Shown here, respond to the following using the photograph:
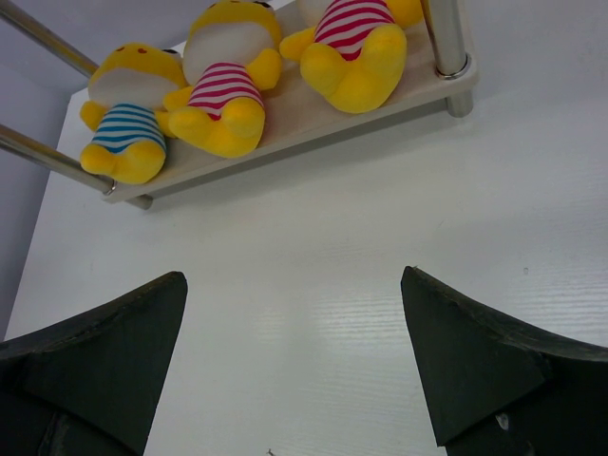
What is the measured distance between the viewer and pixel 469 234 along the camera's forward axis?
1.120 ft

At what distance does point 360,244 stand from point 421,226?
64mm

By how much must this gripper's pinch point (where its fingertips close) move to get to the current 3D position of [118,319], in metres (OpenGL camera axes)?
(-0.043, -0.004, 0.053)

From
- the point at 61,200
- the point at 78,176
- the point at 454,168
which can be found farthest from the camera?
the point at 61,200

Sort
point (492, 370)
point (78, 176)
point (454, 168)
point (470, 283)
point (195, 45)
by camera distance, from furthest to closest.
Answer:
point (78, 176), point (195, 45), point (454, 168), point (470, 283), point (492, 370)

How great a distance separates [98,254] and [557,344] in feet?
2.140

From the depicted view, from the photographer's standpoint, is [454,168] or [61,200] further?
[61,200]

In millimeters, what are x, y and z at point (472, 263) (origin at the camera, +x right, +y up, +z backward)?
(148, -29, -333)

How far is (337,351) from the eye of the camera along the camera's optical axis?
1.200 feet

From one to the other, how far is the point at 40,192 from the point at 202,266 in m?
0.517

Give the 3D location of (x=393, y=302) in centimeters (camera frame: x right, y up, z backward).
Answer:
(8.3, -6.8, -35.5)

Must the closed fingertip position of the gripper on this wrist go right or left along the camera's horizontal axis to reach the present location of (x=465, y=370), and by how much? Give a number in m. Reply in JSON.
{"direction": "right", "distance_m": 0.044}

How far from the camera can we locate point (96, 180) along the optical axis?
49.8cm

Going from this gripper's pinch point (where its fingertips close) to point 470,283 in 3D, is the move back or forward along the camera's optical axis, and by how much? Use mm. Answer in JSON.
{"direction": "forward", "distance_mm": 179}

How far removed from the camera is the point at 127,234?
0.580 m

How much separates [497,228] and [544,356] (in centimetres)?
29.8

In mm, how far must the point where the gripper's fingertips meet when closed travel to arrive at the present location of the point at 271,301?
279

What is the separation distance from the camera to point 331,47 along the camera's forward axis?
303mm

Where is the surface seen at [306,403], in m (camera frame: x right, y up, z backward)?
(0.001, -0.168, -0.364)

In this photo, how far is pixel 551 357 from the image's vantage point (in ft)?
0.207

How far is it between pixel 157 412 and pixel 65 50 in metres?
0.483

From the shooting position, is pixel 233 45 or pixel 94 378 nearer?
pixel 94 378

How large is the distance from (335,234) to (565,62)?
0.273 meters

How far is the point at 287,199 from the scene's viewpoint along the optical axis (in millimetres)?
453

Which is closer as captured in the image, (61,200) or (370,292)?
(370,292)

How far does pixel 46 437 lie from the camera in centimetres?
7.1

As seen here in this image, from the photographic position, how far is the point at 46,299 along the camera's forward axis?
633 millimetres
